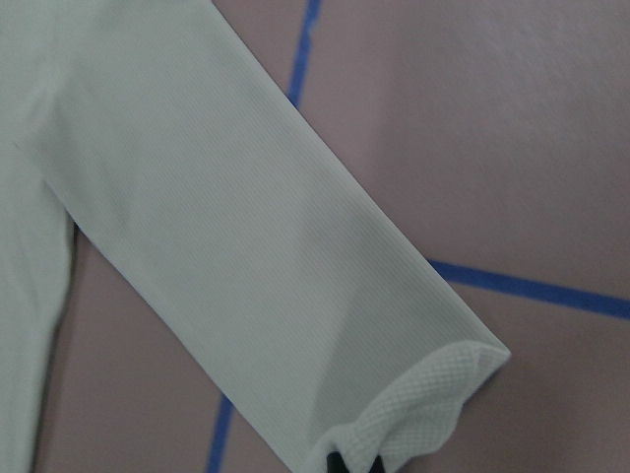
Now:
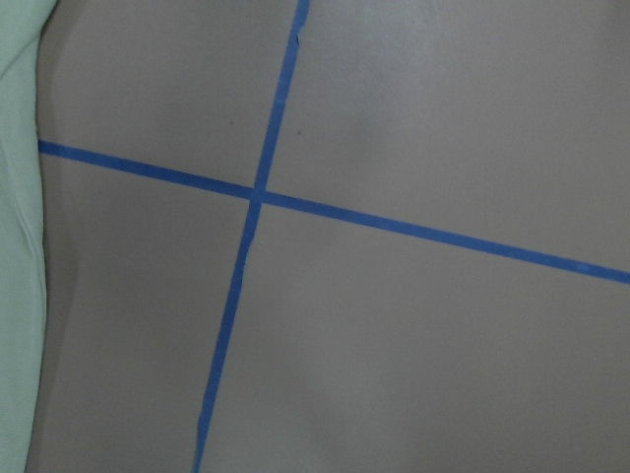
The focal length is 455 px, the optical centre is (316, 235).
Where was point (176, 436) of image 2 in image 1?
out of view
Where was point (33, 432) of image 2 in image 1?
out of view
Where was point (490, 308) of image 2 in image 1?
out of view
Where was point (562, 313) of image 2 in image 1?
out of view
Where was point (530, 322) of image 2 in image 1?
out of view
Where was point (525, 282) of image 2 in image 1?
out of view
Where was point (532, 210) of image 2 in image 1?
out of view
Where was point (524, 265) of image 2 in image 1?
out of view
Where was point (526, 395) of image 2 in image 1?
out of view
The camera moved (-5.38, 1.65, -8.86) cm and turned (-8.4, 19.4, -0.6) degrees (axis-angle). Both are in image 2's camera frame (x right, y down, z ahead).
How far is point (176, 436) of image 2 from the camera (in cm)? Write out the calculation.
In image 1: out of view, so can't triangulate
Estimated depth ≈ 36.9 cm
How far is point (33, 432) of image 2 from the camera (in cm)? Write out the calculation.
In image 1: out of view, so can't triangulate
Estimated depth ≈ 36.1 cm
